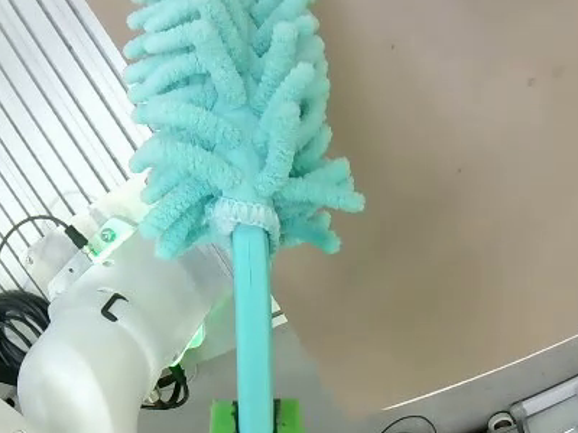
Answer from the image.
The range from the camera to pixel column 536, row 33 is 33.7 cm.
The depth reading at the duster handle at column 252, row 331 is 12.9 cm.
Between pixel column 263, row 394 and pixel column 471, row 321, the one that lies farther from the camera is pixel column 471, row 321.
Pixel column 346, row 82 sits 37.0 cm from the camera.
